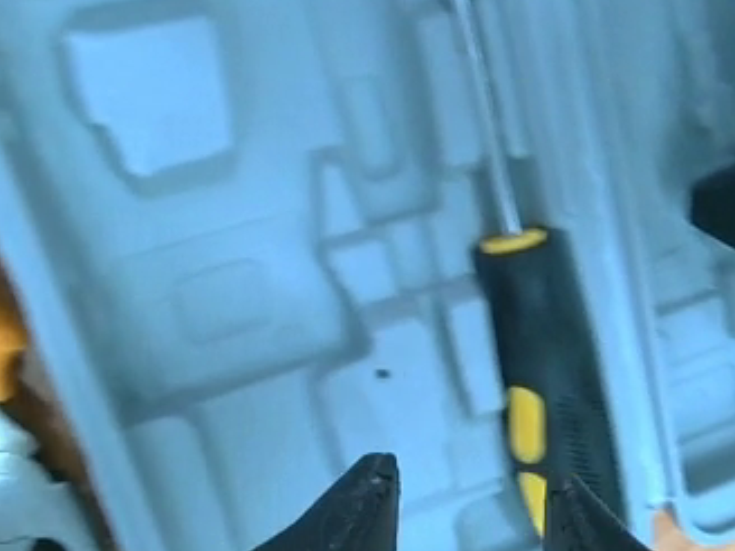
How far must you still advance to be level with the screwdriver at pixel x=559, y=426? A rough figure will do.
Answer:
Roughly 4 centimeters
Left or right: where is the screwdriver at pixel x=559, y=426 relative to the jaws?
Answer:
Right
